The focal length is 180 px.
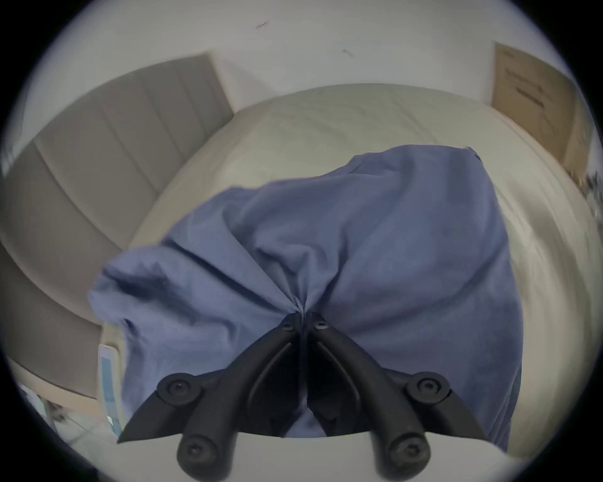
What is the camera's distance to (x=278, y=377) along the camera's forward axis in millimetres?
64

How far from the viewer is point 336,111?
1.166 feet

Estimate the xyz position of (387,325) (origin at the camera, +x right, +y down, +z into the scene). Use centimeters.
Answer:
(5.4, 5.3, 9.7)

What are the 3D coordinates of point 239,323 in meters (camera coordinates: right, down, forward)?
(-0.046, 0.060, 0.119)

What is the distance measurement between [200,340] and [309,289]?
10.0 centimetres

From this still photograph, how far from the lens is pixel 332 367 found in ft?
0.21

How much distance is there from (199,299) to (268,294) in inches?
2.60

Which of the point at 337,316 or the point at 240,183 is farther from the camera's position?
the point at 240,183

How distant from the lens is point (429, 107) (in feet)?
0.95

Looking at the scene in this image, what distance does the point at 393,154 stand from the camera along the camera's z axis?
0.540 ft

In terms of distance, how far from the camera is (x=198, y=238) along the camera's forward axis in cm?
15.3

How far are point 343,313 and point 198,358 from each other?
12.2 cm

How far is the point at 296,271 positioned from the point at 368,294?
54 millimetres

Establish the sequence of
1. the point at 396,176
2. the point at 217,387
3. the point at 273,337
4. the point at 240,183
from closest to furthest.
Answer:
the point at 217,387, the point at 273,337, the point at 396,176, the point at 240,183

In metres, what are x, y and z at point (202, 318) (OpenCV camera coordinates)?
(-0.083, 0.064, 0.126)

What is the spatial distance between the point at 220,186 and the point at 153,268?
178 mm

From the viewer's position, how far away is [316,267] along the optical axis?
0.12m

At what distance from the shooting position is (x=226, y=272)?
5.18 inches

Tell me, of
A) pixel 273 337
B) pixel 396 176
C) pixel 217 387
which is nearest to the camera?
pixel 217 387

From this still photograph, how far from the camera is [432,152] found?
152mm

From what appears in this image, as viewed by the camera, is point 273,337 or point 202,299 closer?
point 273,337

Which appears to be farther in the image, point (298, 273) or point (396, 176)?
point (396, 176)

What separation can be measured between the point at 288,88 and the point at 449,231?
34.74 inches
